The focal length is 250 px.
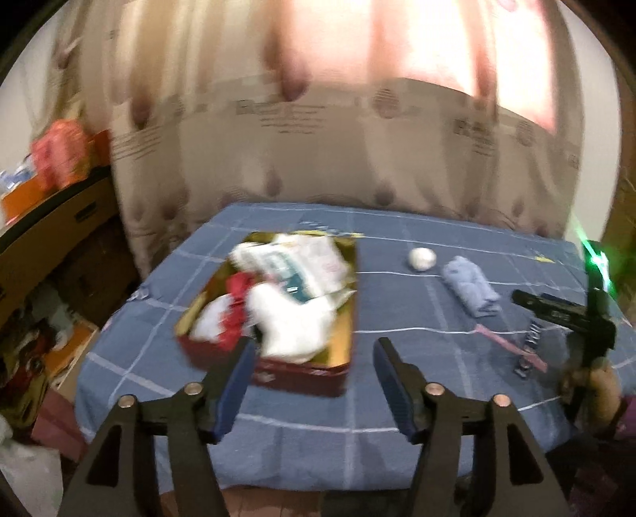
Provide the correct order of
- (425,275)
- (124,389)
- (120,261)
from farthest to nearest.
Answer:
(120,261) > (425,275) > (124,389)

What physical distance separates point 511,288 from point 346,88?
0.531 meters

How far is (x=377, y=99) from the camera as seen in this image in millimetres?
435

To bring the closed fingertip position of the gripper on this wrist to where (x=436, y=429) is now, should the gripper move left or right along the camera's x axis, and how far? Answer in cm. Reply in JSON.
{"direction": "right", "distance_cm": 3.5}

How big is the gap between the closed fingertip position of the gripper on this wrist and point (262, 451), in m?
0.125

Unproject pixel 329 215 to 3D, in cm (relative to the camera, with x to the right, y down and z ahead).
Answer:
(3.8, -14.1, 56.7)

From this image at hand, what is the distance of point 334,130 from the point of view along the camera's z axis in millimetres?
485

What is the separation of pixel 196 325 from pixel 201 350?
53 mm

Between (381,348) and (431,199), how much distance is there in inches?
23.55

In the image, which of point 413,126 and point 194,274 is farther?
point 413,126

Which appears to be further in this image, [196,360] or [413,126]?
[413,126]

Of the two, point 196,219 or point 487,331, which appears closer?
point 487,331

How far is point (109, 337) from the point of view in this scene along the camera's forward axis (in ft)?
0.793

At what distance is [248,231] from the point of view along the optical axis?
19.62 inches

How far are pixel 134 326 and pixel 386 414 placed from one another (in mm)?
331

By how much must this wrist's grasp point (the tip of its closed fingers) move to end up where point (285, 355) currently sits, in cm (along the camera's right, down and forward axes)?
(-2.4, 3.4, 7.0)

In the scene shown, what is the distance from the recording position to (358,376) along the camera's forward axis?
0.755 ft

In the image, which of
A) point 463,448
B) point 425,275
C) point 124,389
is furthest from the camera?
point 425,275

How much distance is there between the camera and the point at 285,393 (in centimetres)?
21.4

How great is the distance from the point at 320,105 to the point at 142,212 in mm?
560

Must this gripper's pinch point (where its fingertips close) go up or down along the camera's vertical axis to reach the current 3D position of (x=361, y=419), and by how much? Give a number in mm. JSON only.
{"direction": "down", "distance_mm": 95}

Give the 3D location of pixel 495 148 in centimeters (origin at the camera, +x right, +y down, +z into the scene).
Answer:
(48.0, -33.3, 44.7)

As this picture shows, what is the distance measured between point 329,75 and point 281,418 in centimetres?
60.0

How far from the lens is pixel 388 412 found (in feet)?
0.628

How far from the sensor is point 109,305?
646mm

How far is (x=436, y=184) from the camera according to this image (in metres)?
0.547

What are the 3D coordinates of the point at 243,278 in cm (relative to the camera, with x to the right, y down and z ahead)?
(-8.5, 0.5, 28.9)
